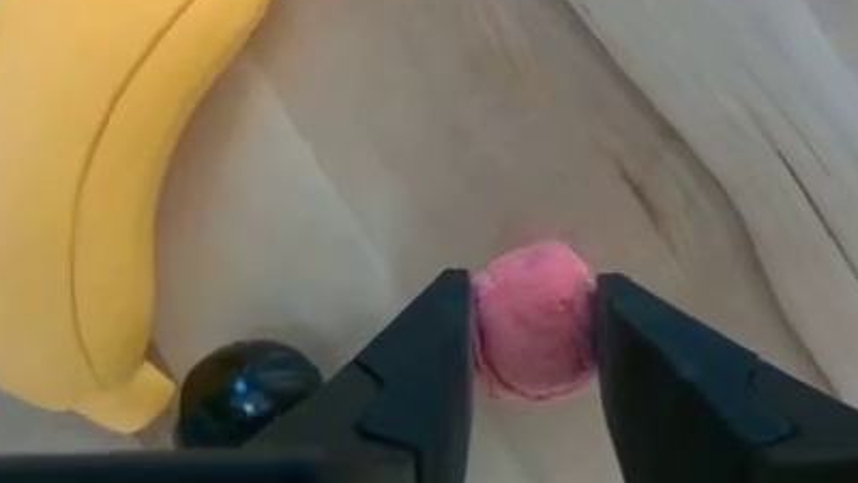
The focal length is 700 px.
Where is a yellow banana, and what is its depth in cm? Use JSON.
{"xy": [82, 140], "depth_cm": 10.0}
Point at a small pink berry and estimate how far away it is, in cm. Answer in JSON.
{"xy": [533, 320], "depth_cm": 11.0}
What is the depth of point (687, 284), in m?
0.124
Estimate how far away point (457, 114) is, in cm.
12.6
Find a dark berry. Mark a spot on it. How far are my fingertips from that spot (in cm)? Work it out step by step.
Where the fingertips would meet: pixel (552, 301), depth ~ 10.9 cm
Dark berry: pixel (241, 393), depth ~ 10.9 cm
Ahead = object depth - fingertip depth = 10.9 - 10.9 = 0.0 cm
Right of the fingertips ~ -4.8 cm
Down from the fingertips ~ 1.5 cm
Distance = sqrt(ahead**2 + right**2 + down**2) = sqrt(0.0**2 + (-4.8)**2 + 1.5**2) = 5.0 cm
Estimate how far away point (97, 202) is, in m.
0.103
